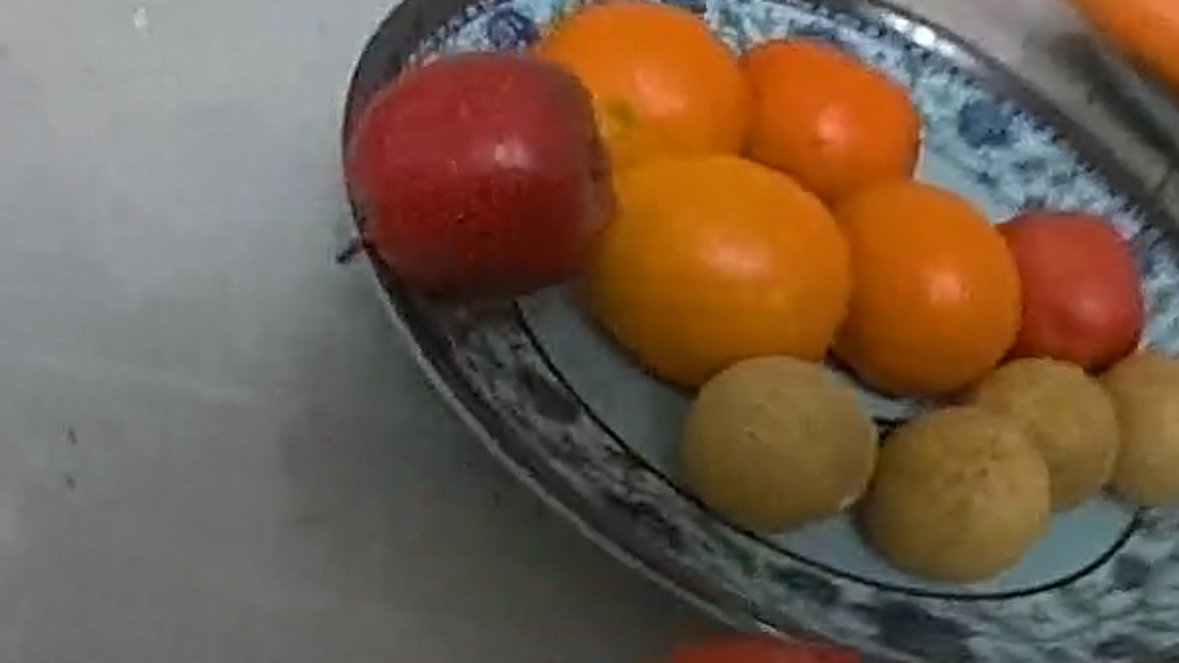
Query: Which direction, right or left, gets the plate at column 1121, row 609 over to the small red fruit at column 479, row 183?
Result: left
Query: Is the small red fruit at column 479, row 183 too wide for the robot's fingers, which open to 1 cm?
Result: yes
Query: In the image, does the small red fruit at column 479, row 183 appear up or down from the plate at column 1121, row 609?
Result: up
